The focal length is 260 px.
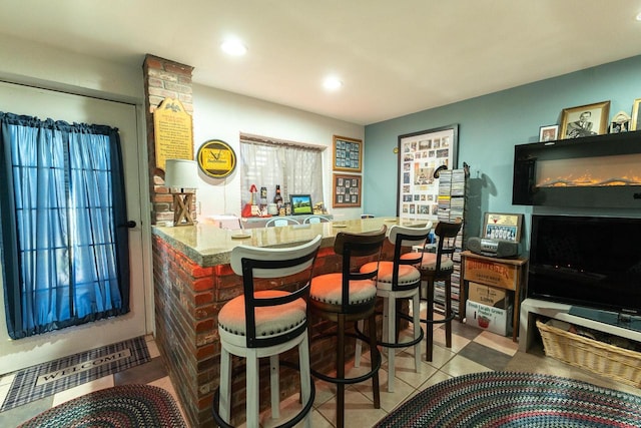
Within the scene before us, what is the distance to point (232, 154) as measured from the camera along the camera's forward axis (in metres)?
2.93

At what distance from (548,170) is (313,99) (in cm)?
251

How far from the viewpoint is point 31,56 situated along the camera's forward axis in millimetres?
1883

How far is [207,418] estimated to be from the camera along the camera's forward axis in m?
1.36

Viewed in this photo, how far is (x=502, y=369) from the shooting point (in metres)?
2.01

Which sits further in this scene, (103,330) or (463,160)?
(463,160)

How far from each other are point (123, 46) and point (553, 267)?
3915mm

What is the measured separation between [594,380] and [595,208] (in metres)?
1.39

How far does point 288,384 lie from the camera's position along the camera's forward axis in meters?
1.69

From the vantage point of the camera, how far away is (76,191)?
2.16 metres

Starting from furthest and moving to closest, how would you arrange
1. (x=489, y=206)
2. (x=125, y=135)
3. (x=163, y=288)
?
1. (x=489, y=206)
2. (x=125, y=135)
3. (x=163, y=288)

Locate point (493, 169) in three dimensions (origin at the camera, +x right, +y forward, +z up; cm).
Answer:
(192, 294, 49)

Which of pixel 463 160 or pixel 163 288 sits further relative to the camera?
pixel 463 160

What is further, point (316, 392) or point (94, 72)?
point (94, 72)

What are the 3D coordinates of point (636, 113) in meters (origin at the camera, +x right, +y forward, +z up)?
(2.48, 2.07, 0.79)

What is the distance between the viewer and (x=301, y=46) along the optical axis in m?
2.01

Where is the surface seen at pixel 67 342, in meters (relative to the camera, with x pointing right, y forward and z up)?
(-2.09, 2.18, -1.06)

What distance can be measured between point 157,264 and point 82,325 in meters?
0.80

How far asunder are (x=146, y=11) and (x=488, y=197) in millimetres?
3417

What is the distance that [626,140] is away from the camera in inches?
82.0

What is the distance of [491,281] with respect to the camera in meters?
2.58

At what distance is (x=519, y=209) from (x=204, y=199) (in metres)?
3.30

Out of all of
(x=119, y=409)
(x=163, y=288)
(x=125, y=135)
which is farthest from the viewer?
(x=125, y=135)
